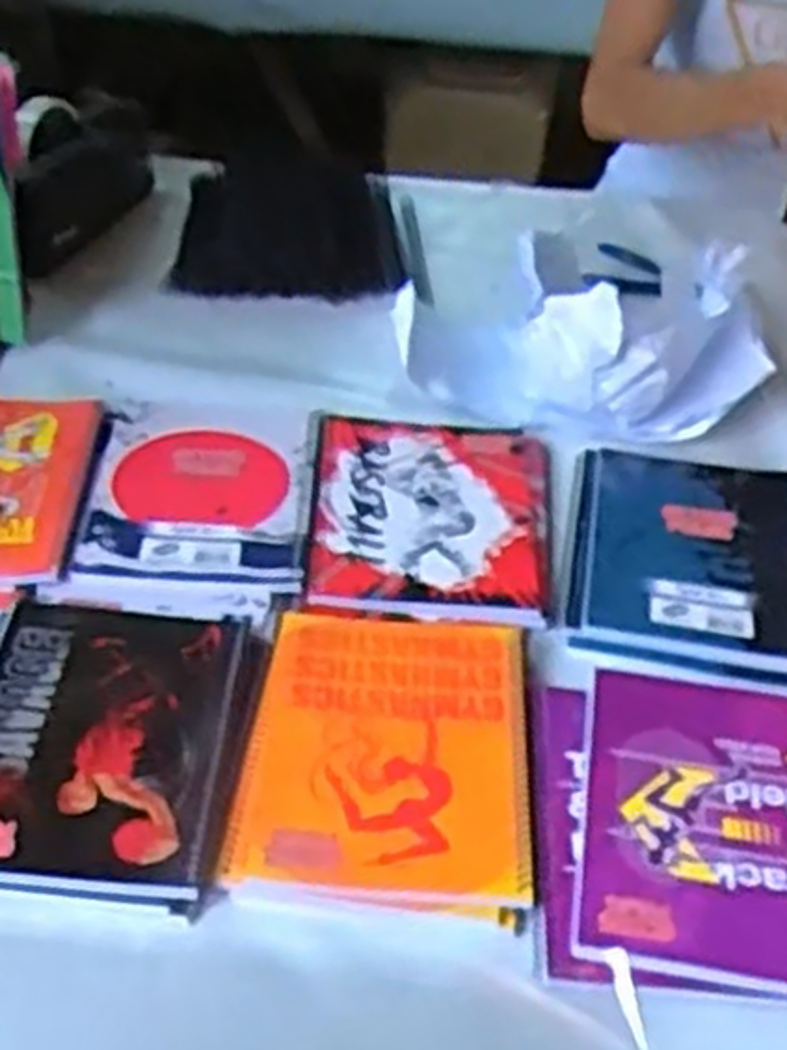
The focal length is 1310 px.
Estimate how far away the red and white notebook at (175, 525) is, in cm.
88.4
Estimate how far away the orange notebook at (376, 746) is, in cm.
73.3
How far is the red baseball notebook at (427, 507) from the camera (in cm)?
89.1
